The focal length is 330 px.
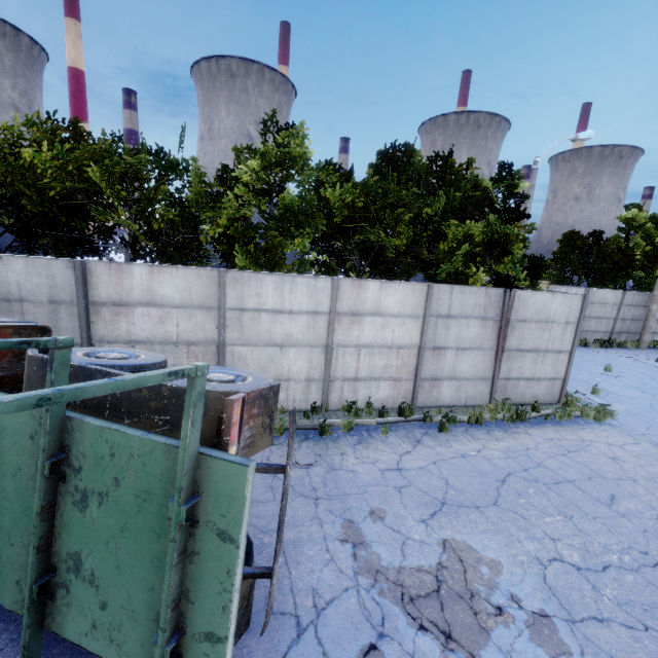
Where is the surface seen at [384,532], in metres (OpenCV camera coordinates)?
(0.88, 3.25, 5.27)

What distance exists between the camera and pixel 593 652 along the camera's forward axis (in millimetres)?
3807

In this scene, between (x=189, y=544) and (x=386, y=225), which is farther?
(x=386, y=225)

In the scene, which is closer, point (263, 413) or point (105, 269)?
point (263, 413)

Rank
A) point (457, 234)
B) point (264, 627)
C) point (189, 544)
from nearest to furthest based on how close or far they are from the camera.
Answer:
point (189, 544)
point (264, 627)
point (457, 234)

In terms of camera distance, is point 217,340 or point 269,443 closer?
point 269,443

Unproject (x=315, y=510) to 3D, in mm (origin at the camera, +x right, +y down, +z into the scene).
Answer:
(-236, 3087, 5598)

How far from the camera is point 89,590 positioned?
2.90 meters

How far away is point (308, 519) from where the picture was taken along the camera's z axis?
5387mm

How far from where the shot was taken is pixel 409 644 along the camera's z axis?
3.73 meters

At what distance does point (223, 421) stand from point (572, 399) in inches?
493

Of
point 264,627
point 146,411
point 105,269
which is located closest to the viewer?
point 146,411

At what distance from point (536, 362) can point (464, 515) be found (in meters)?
6.85

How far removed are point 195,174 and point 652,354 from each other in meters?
27.4

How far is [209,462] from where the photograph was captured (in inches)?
101

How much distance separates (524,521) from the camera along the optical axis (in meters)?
5.73

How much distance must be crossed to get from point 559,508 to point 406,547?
332cm

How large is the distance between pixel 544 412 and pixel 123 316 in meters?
12.0

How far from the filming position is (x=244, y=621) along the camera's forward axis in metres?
3.59

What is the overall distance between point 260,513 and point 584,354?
833 inches

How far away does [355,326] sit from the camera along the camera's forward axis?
8898 mm

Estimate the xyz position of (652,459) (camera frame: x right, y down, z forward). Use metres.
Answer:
(8.03, 3.23, 8.17)

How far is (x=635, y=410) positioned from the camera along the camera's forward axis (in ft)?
36.8
